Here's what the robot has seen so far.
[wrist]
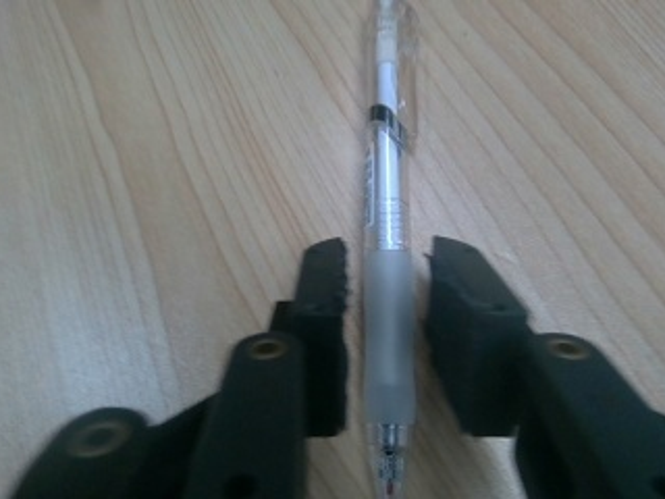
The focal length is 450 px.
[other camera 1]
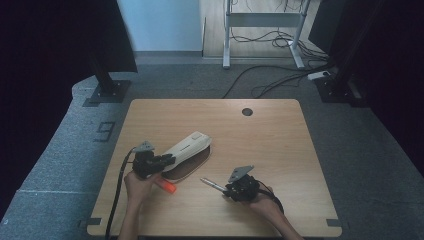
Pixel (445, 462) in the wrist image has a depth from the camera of 9.9 cm.
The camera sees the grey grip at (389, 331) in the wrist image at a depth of 8.8 cm.
